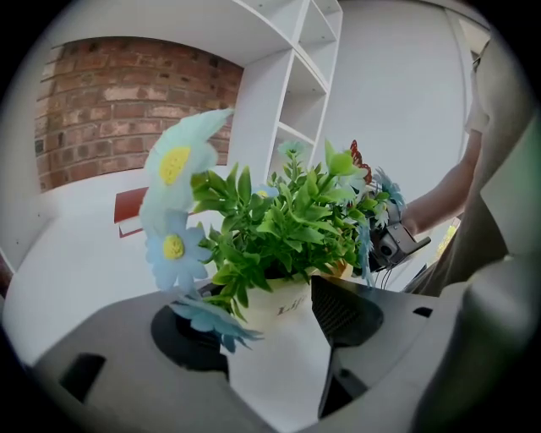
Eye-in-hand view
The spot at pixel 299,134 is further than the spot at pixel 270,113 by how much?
Approx. 9.1 centimeters

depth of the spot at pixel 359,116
Approx. 57.4 centimeters

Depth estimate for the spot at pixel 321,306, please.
Approx. 9.4 centimeters

